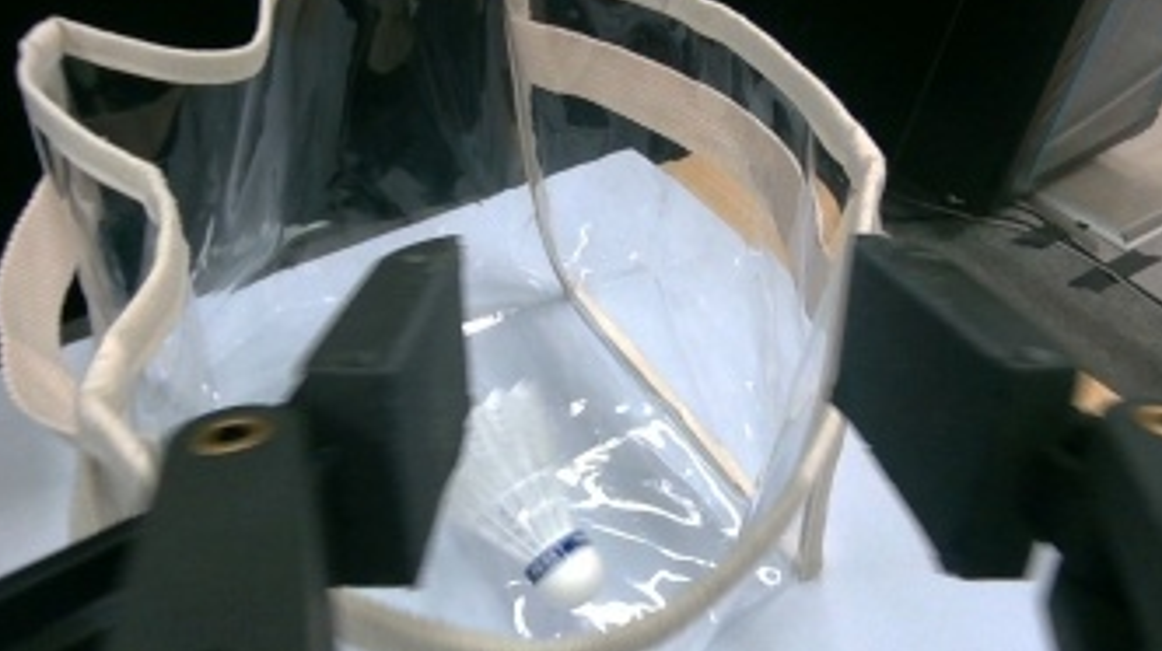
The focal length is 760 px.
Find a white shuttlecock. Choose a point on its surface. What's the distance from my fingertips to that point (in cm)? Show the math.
Where the fingertips would meet: at (660, 355), depth ≈ 11.2 cm
White shuttlecock: at (505, 495), depth ≈ 34.7 cm
Forward = object depth - fingertip depth = 34.7 - 11.2 = 23.5 cm
Right of the fingertips ≈ -5.2 cm
Down from the fingertips ≈ 7.8 cm
Distance = √(forward² + right² + down²) = √(23.5² + (-5.2)² + 7.8²) = 25.3 cm
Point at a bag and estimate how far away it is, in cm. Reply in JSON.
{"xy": [491, 92], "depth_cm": 32.7}
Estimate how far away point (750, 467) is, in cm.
35.2
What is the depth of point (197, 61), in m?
0.240
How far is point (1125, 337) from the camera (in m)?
1.367
